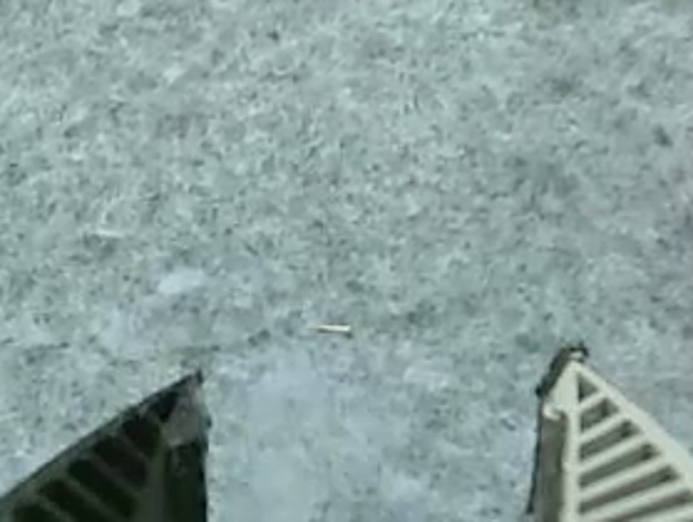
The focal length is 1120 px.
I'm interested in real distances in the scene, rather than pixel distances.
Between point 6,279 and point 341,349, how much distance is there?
0.171ft

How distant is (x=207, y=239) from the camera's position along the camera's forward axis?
0.523ft

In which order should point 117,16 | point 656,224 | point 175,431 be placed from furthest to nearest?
point 117,16
point 656,224
point 175,431

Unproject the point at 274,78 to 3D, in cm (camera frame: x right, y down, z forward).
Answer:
(-1.0, -2.7, 16.2)

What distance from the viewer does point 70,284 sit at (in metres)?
0.162

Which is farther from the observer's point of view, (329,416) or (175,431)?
(329,416)

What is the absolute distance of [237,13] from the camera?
0.542ft

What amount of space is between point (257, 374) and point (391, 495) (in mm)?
24

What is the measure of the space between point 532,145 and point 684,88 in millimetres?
21

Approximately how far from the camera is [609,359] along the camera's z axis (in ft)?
0.478

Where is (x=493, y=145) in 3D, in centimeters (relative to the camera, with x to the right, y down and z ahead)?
(2.0, -1.6, 15.4)

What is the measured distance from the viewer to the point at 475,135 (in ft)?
0.508

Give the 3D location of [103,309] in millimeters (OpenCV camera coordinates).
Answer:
(-35, 7, 160)

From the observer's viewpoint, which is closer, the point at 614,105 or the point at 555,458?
the point at 555,458

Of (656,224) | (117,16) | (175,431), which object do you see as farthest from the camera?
(117,16)

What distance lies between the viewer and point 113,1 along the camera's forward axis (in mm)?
170

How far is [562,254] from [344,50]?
1.68 inches

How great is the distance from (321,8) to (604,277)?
5.6 centimetres

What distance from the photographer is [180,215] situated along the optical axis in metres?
0.161

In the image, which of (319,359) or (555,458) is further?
(319,359)

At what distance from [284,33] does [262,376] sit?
0.164 feet

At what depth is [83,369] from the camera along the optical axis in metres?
0.159

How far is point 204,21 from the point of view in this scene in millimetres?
166
